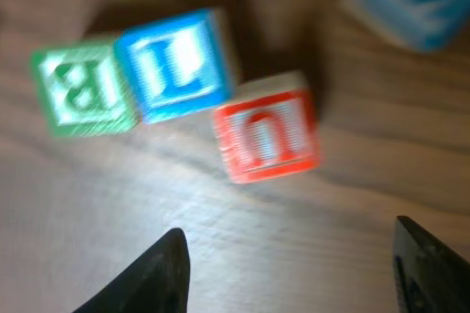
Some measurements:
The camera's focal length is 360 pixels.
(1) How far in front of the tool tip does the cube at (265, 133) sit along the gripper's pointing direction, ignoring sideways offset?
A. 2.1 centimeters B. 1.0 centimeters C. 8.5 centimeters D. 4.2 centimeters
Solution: D
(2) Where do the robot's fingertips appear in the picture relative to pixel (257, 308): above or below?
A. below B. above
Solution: B
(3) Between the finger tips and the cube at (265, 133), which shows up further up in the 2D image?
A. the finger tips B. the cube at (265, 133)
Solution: B
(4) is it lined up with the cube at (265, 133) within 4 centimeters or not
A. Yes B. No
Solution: A
